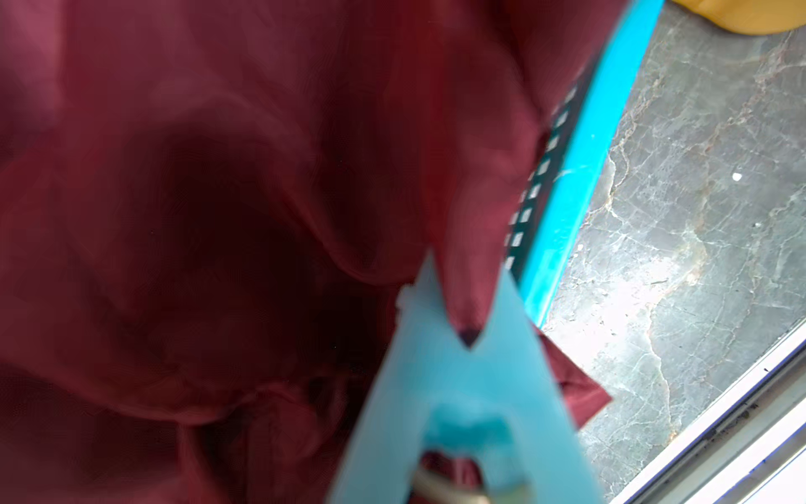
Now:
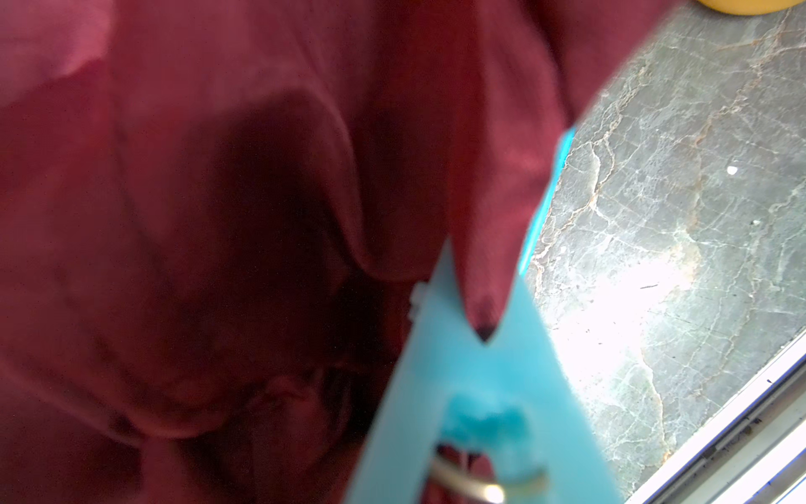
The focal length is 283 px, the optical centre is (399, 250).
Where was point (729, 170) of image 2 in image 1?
[734, 177]
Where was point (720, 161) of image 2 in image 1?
[727, 168]
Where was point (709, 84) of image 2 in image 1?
[717, 97]
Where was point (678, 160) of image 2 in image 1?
[687, 166]
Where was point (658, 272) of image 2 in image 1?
[668, 269]
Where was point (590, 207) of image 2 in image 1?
[605, 208]
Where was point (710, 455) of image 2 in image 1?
[710, 437]
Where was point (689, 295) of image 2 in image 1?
[695, 290]
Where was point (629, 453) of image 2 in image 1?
[639, 434]
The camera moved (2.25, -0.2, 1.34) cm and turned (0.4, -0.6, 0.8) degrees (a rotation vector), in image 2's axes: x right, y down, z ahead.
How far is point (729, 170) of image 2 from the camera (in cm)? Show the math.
In image 1: (734, 177)
Lens distortion: small
Without the rotation = (734, 177) rotated by (-0.4, 0.6, -0.8) degrees = (740, 173)
Shift in x = 740 - 729 = 11 px
Pixels from centre = 740 - 399 = 341 px
Depth = (focal length * move right - pixels from centre * move ahead) / shift = (283 * 2.25 - 341 * 1.34) / 11 = (636.75 - 456.94) / 11 = 179.81 / 11 = 16.3 cm
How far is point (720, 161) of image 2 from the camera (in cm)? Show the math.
In image 1: (727, 168)
Lens distortion: small
Without the rotation = (727, 168) rotated by (-0.4, 0.6, -0.8) degrees = (732, 165)
Shift in x = 732 - 720 = 12 px
Pixels from centre = 732 - 399 = 333 px
Depth = (focal length * move right - pixels from centre * move ahead) / shift = (283 * 2.25 - 333 * 1.34) / 12 = (636.75 - 446.22) / 12 = 190.53 / 12 = 15.9 cm
